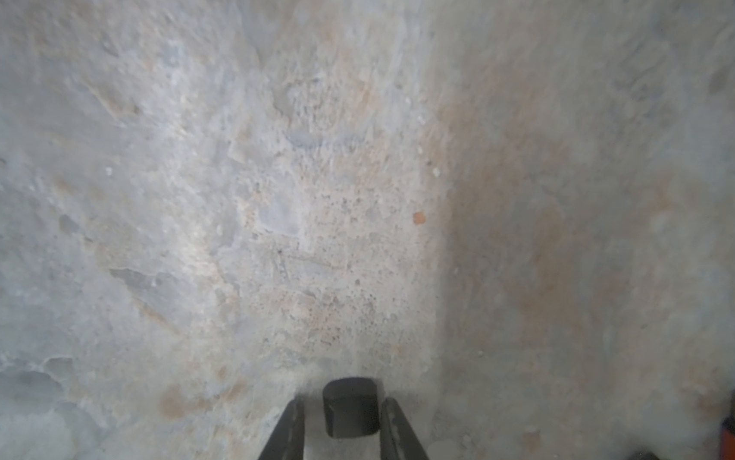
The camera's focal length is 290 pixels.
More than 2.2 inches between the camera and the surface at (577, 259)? Yes
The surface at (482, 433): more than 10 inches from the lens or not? No
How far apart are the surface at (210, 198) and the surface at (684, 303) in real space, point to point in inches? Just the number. 5.9
